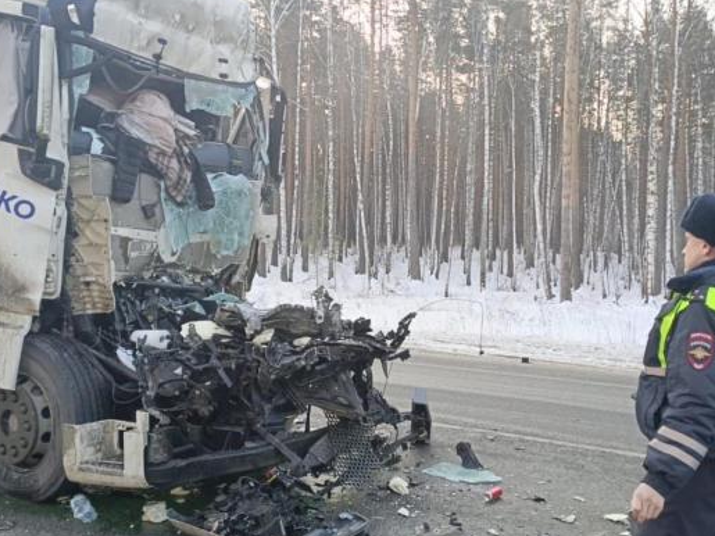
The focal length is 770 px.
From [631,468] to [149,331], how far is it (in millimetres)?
3743

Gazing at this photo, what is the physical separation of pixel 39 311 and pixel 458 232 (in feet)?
131

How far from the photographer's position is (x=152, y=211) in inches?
219

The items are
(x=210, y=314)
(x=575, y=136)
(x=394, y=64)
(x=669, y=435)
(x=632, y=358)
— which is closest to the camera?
(x=669, y=435)

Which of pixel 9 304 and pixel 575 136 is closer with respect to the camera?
pixel 9 304

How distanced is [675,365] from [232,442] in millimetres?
2801

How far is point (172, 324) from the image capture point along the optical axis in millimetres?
5469

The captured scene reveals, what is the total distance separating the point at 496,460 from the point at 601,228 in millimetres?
38154

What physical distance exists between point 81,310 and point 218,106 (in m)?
2.19

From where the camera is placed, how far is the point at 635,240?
107 ft

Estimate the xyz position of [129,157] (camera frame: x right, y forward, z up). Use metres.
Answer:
(-1.56, 5.32, 0.76)

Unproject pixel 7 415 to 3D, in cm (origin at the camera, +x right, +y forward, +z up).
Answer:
(-218, 486, -92)

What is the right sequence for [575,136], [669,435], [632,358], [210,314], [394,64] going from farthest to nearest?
[394,64] > [575,136] > [632,358] > [210,314] > [669,435]

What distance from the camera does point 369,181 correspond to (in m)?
36.9

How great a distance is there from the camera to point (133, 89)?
5.62m

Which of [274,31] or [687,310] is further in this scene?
[274,31]

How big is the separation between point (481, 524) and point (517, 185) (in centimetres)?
3584

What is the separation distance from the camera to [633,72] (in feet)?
104

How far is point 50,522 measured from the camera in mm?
4512

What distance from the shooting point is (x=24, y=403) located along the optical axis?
15.7 ft

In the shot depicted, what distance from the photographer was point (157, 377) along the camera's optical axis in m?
4.40

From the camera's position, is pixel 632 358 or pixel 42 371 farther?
pixel 632 358

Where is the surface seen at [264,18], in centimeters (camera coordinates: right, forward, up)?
(-336, 2792, 902)
